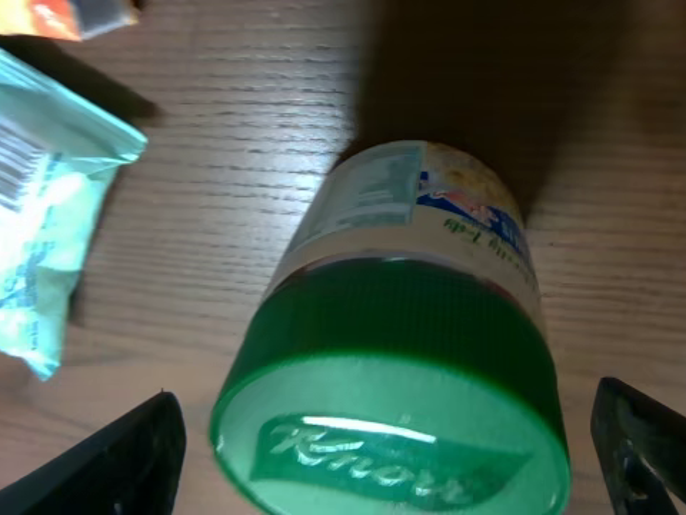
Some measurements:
Operator: Which object lies further away from the lens, the point at (273, 156) or the jar at pixel (410, 288)?
Robot: The point at (273, 156) is more distant.
Operator: Farther one, the point at (215, 253) or the barcode at pixel (3, 159)?
Robot: The point at (215, 253) is deeper.
Operator: how far away is the point at (159, 83) from the camera in this shot
Robot: It's roughly 0.140 m from the lens.
Operator: the depth at the point at (207, 381)?
Robot: Roughly 0.220 m.
Operator: Please report the distance between the lens and the point at (643, 172).
Robot: 0.124 m.
